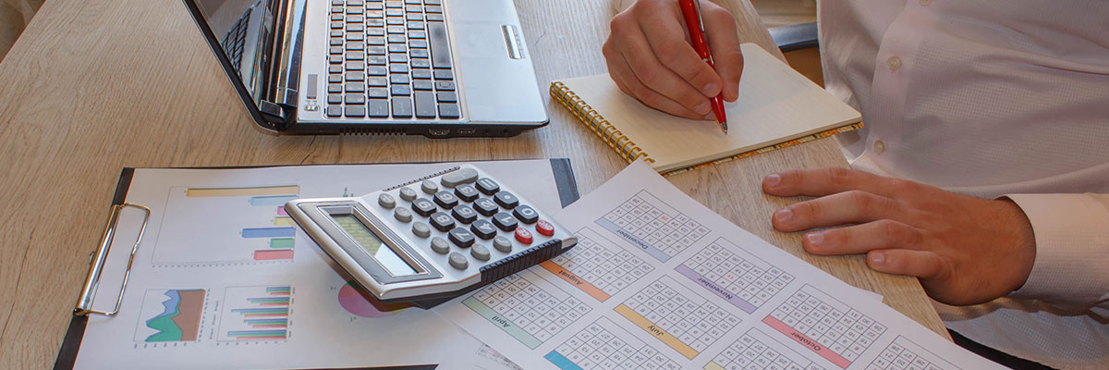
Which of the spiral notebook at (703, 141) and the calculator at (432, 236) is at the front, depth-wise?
calculator

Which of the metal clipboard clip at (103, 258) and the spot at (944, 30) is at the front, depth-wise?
metal clipboard clip at (103, 258)

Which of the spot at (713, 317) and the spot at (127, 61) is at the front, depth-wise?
spot at (713, 317)

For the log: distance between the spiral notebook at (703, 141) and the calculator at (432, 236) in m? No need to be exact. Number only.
0.24

